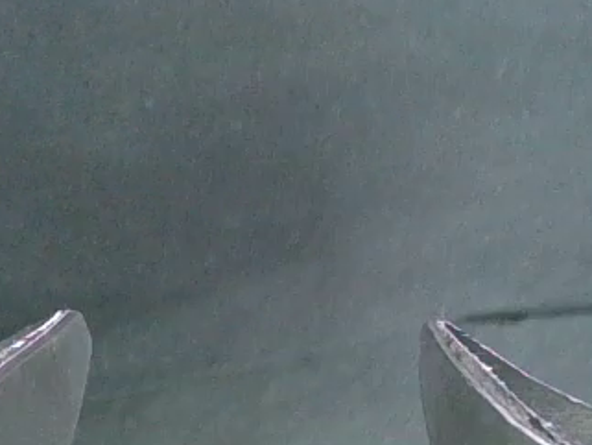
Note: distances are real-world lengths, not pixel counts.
[request] How much is the distance from point (x=506, y=10) to point (x=297, y=198)?
[reply] 6.9 centimeters
[request] How far from the camera would you say point (x=297, y=198) is?
[reply] 16.8 centimeters
[request] 8 centimeters — is point (x=491, y=218) closer than that to the camera? Return a boolean.
[reply] False
[request] Range to point (x=277, y=17)?
[reply] 16.3 centimeters
[request] Looking at this photo, what's the depth of point (x=45, y=156)?
[reply] 15.4 centimeters
